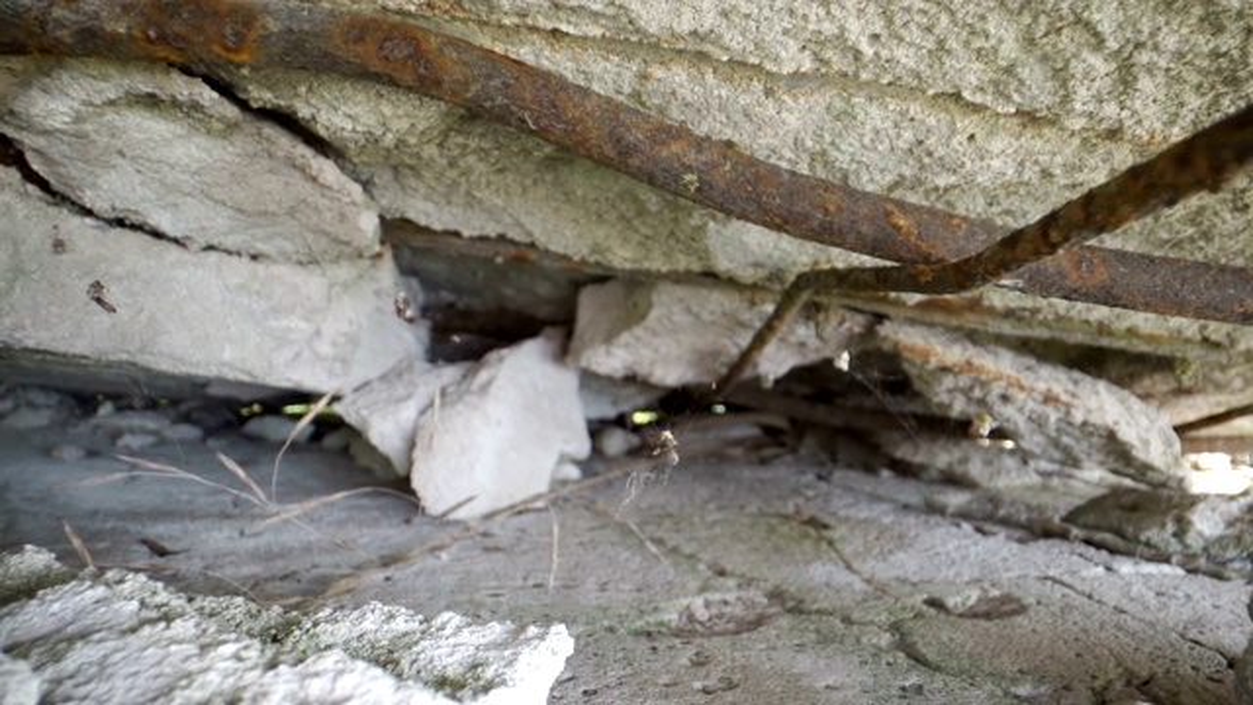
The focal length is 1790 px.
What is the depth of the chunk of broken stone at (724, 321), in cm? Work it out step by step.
Endpoints: (576, 297), (866, 330)
Real size ≈ 8.8 cm
Size in pixels = √((866 − 576)² + (330 − 297)²) = 292 px
Depth = focal length × real size / size in pixels = 1790 × 8.8 / 292 = 53.9 cm
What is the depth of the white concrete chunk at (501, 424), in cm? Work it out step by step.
Endpoints: (408, 476), (582, 402)
Real size ≈ 5.5 cm
Size in pixels = √((582 − 408)² + (476 − 402)²) = 189 px
Depth = focal length × real size / size in pixels = 1790 × 5.5 / 189 = 52.1 cm
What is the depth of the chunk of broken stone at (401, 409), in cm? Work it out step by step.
Endpoints: (468, 362), (400, 476)
Real size ≈ 3.8 cm
Size in pixels = √((468 − 400)² + (476 − 362)²) = 133 px
Depth = focal length × real size / size in pixels = 1790 × 3.8 / 133 = 51.1 cm
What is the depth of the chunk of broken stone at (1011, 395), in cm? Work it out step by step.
Endpoints: (876, 340), (1180, 440)
Real size ≈ 9.1 cm
Size in pixels = √((1180 − 876)² + (440 − 340)²) = 320 px
Depth = focal length × real size / size in pixels = 1790 × 9.1 / 320 = 50.9 cm
